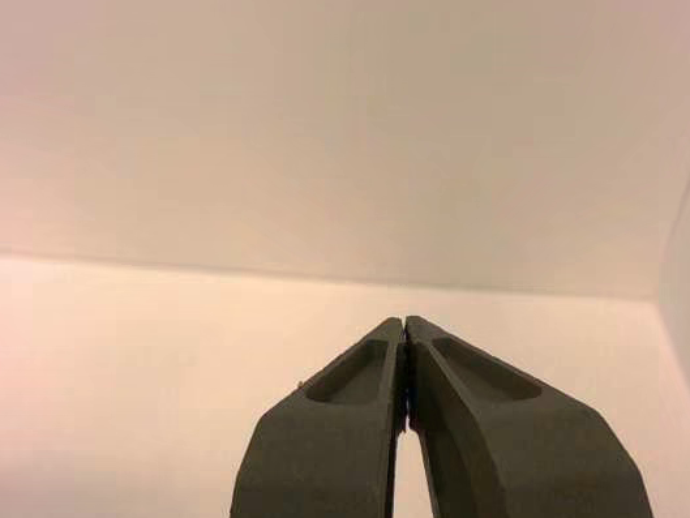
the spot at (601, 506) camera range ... 2.7 inches
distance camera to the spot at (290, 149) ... 22.9 inches
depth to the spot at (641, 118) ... 19.9 inches
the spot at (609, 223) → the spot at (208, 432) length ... 17.9 inches
